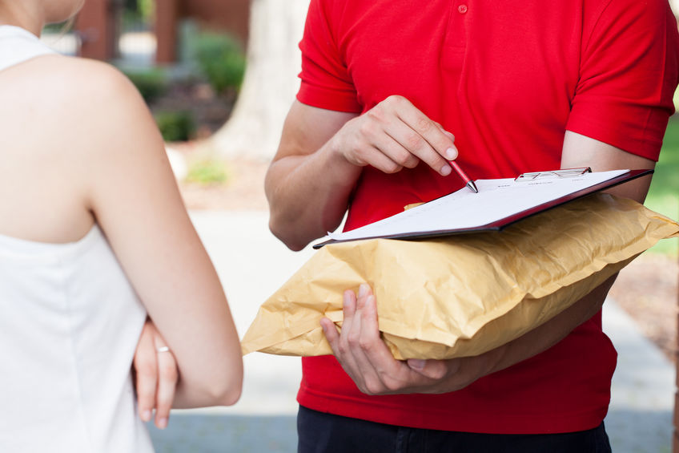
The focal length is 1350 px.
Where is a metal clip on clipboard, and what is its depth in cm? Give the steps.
Position in the image: (553, 174)
Edges: (514, 178), (591, 170)
Size in the image = √((591 - 514)² + (178 - 170)²) = 77 px
True size ≈ 8.1 cm
Depth = focal length · true size / size in the image = 1350 · 8.1 / 77 = 142.0 cm
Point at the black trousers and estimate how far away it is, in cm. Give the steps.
Position in the image: (431, 439)
Edges: (297, 432), (609, 446)
Size in the image = √((609 - 297)² + (446 - 432)²) = 312 px
True size ≈ 37.9 cm
Depth = focal length · true size / size in the image = 1350 · 37.9 / 312 = 164.0 cm
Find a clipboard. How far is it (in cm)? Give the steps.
Position in the image: (491, 204)
Edges: (313, 247), (652, 170)
Size in the image = √((652 - 313)² + (247 - 170)²) = 348 px
True size ≈ 34.9 cm
Depth = focal length · true size / size in the image = 1350 · 34.9 / 348 = 135.4 cm
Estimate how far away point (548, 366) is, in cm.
160.0
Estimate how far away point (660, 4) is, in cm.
152.8
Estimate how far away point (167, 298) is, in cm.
122.9
